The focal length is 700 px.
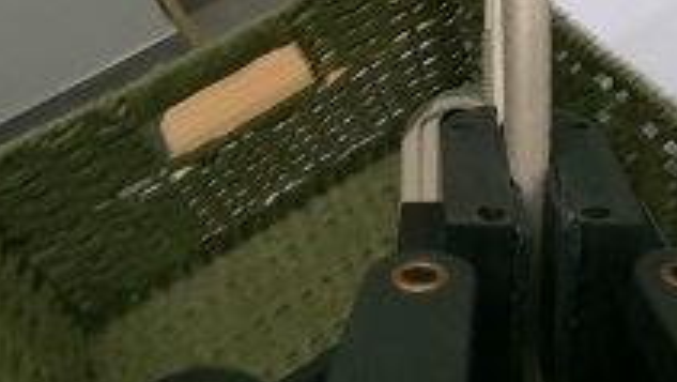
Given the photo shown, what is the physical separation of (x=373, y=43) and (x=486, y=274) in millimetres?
292

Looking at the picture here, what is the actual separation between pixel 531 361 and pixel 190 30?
1524mm

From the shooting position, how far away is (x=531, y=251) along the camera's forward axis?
8.8cm

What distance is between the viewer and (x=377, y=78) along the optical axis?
373mm

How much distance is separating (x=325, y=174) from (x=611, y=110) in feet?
0.60

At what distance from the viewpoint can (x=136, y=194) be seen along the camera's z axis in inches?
13.97

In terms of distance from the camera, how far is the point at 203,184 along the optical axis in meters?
0.37

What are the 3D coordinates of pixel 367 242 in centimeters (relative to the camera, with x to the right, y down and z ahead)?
(1.6, 2.6, 37.1)

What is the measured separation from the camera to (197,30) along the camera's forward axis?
156.5cm

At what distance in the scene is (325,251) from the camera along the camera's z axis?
1.230 ft

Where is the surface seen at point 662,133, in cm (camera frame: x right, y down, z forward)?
(11.5, -2.0, 23.4)

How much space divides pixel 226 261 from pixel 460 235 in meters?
0.32

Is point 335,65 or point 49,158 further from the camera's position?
point 335,65

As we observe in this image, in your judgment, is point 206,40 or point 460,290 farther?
point 206,40

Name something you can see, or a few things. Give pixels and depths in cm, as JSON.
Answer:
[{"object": "basket", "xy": [245, 271], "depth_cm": 38.4}]

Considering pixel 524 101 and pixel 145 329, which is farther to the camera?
pixel 145 329

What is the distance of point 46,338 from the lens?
340 mm

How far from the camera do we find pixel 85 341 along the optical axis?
0.38 metres
